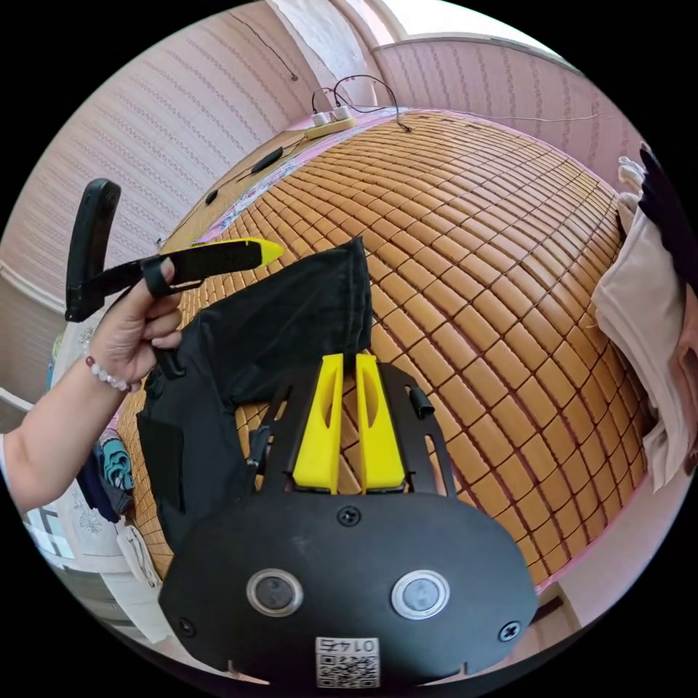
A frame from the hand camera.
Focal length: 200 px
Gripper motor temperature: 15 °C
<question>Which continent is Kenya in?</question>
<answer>Africa</answer>
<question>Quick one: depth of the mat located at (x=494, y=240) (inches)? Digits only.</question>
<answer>6.5</answer>
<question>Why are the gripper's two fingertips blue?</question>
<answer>They're yellow, not blue.</answer>
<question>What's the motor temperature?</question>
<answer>15 °C</answer>
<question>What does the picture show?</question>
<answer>A fisheye view of a yellow-fingered gripper over dark clothing on a tan tiled mat, with a hand holding a second yellow-tipped gripper at the left.</answer>
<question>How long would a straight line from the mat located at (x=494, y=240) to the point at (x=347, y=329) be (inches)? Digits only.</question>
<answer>7.3</answer>
